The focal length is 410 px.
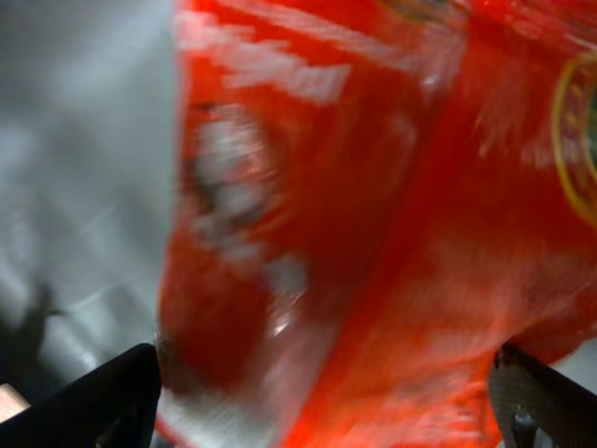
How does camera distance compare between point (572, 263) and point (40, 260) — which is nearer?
point (572, 263)

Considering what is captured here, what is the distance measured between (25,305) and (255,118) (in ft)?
0.349

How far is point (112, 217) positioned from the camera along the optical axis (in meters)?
0.121

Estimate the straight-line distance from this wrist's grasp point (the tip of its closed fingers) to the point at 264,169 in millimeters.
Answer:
50

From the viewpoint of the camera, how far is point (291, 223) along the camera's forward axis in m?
0.105

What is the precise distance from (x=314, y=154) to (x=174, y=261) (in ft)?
0.178

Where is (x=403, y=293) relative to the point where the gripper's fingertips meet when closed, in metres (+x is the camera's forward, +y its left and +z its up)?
(0.006, -0.022, 0.016)

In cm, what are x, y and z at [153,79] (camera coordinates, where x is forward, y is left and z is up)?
(10.0, 3.5, 3.5)

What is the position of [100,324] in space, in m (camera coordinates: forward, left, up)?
(0.143, 0.068, -0.035)

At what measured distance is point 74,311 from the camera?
13.8cm

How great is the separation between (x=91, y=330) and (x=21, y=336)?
26 mm

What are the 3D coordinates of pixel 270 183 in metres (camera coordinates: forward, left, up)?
(0.103, 0.007, 0.010)

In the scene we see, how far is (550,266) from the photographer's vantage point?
0.093 metres

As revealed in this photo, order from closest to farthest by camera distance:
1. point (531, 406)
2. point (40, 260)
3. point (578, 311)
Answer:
point (531, 406) < point (578, 311) < point (40, 260)

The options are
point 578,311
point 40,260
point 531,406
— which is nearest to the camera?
point 531,406

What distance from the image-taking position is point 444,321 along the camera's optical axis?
10.0 centimetres

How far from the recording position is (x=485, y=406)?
4.25 inches

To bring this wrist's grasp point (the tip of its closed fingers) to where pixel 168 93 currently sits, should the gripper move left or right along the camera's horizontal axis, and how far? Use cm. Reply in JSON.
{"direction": "left", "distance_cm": 3.6}

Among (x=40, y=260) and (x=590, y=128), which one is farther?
(x=40, y=260)

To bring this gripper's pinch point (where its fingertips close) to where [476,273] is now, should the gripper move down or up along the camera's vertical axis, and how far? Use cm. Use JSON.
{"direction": "up", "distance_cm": 2.2}

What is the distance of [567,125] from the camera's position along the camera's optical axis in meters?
0.085

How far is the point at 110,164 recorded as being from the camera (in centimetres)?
11.3

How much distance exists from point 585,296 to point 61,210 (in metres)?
0.145

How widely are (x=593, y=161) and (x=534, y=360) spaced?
4.6cm

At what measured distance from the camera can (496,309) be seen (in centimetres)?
9.7

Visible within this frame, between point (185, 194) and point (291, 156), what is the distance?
32 mm
